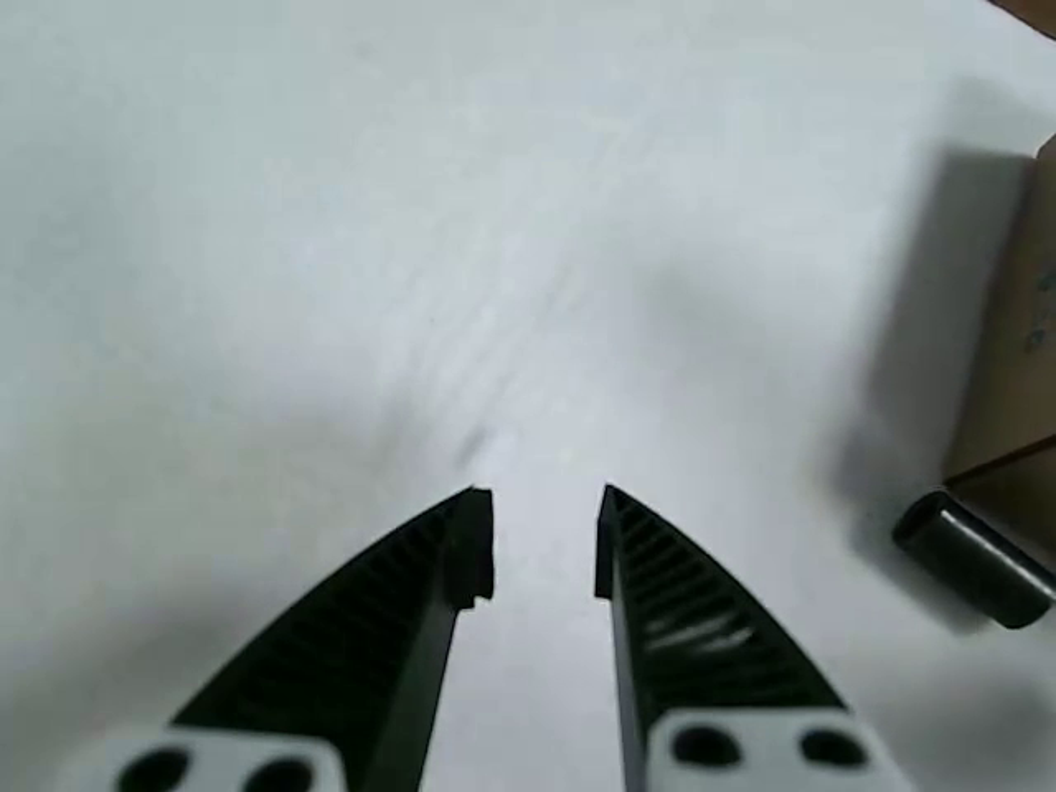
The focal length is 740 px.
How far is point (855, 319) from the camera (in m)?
0.225
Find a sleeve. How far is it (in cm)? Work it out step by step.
Location: (975, 563)
Endpoints: (954, 592), (998, 534)
Size in the image = √((998 - 954)² + (592 - 534)²) = 73 px
Actual size ≈ 1.8 cm
Distance = focal length · actual size / size in the image = 740 · 1.8 / 73 = 18.2 cm
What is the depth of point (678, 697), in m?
0.081
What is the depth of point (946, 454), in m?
0.211
